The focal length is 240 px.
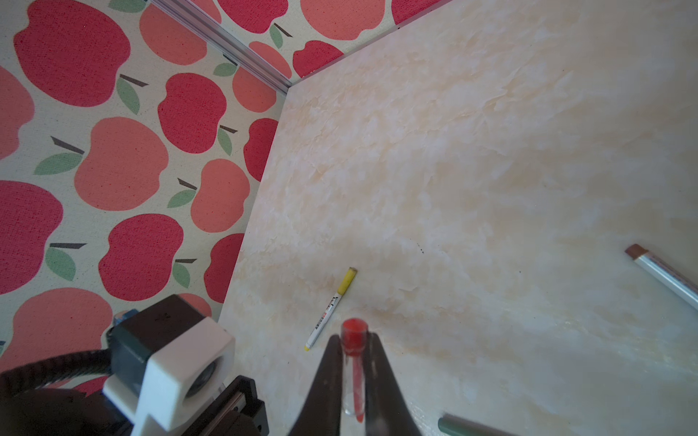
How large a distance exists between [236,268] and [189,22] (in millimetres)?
571

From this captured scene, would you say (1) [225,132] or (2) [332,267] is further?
(1) [225,132]

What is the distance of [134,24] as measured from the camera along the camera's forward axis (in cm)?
52.6

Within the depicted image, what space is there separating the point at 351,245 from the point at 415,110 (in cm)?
21.2

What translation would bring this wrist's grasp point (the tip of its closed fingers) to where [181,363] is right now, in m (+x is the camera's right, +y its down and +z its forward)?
(-0.074, 0.014, 0.012)

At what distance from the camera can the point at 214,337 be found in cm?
12.2

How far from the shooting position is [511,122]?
26.5 cm

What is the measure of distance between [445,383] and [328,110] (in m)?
0.486

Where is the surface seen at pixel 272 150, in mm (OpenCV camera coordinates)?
(-220, -147, 671)

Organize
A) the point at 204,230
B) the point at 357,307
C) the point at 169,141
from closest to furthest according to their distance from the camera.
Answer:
the point at 357,307 < the point at 169,141 < the point at 204,230

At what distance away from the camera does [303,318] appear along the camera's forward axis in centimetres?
40.6

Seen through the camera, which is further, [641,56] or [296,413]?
[296,413]

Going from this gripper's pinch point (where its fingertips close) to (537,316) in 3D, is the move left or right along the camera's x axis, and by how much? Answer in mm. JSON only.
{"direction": "right", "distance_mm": 159}

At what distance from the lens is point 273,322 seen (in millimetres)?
460

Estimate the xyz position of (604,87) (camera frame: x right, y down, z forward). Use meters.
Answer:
(0.226, -0.101, 0.218)

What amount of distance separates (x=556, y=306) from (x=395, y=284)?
15.6 cm

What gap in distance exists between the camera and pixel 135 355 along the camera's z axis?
106 millimetres

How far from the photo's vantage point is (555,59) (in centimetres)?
25.2

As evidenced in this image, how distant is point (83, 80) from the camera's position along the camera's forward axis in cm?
47.6

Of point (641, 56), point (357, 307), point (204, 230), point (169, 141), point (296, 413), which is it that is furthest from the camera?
point (204, 230)

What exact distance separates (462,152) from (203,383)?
305mm

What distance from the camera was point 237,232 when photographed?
27.39 inches

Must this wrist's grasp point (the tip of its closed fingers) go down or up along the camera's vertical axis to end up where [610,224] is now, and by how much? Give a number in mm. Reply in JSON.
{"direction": "up", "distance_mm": 38}

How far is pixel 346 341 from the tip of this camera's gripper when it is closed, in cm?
1.0

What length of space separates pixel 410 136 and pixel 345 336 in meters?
0.315

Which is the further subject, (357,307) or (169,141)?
(169,141)

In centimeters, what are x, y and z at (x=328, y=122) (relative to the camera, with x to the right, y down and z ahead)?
(-5.2, -16.9, 51.9)
